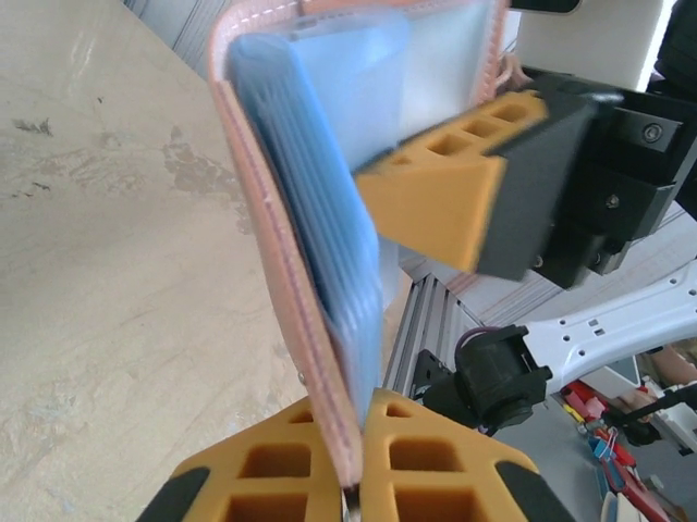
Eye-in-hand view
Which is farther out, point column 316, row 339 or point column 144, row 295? Point column 144, row 295
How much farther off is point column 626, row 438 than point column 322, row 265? 821 millimeters
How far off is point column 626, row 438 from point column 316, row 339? 1083 millimeters
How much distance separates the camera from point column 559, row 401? 801 millimeters
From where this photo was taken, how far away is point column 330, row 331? 64 millimeters
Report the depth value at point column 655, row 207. 131 millimeters
